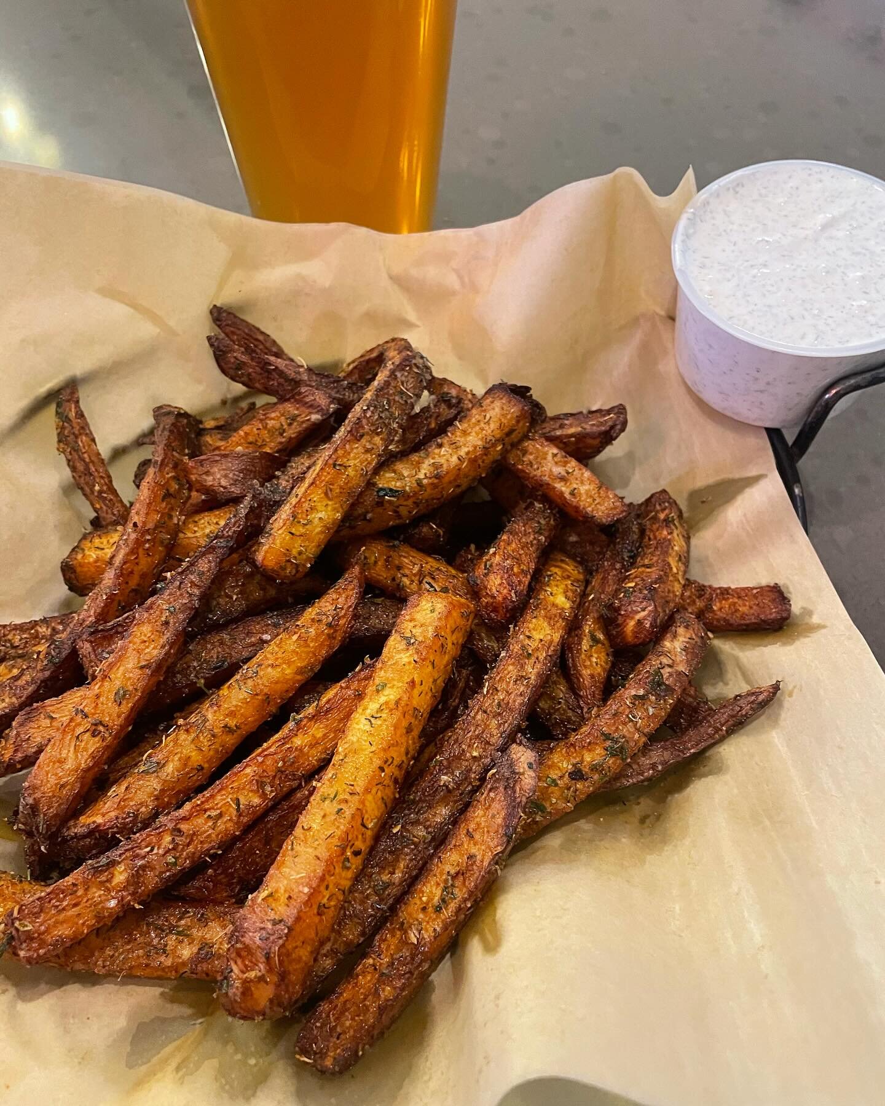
The distance from the camera to the charred fry near (343, 813) comes out to 19.0cm.
From where the picture was taken, the crispy golden fry near (457, 762) is about 20.8cm away.
The distance from the camera to pixel (361, 136) is 30.7cm.
The distance between the lens and pixel (332, 25) is 27.0cm.
